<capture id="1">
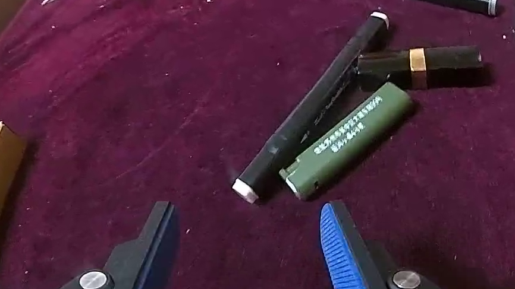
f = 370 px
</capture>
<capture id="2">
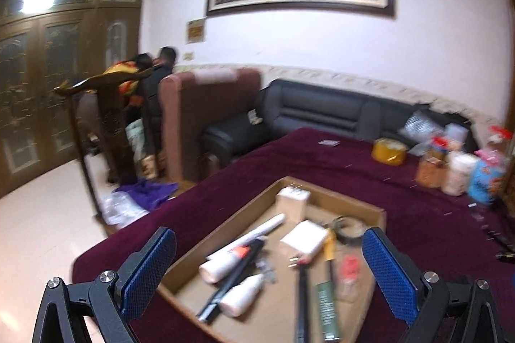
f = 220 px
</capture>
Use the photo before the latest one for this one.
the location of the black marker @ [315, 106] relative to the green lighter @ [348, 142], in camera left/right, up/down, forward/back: 0.013 m left, 0.018 m up and 0.022 m forward
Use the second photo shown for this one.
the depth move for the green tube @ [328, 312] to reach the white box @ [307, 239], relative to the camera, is farther
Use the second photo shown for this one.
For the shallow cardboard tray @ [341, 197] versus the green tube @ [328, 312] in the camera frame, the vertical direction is up.
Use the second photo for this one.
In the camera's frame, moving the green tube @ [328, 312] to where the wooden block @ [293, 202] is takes 0.026 m left, 0.104 m up and 0.150 m forward.
